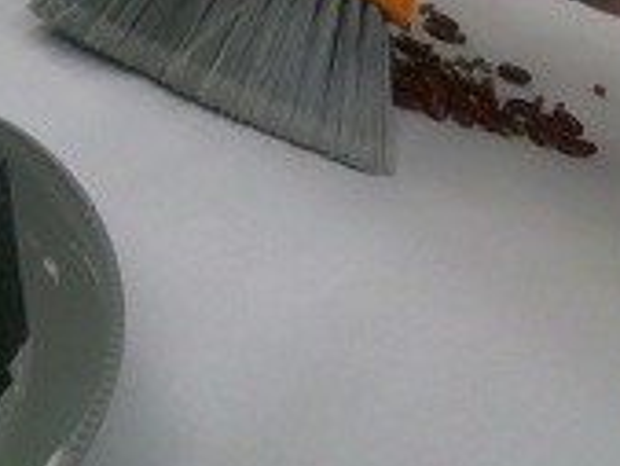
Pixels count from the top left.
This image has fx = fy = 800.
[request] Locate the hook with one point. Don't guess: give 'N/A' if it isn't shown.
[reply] N/A
[request] Locate a grey-bristled brush with one point. Don't guess: give 'N/A' if it isn't shown.
[reply] <232, 23>
[request] Distance, the spot at <137, 262> to the spot at <240, 405>?
[reply] About 55 millimeters, straight-line.
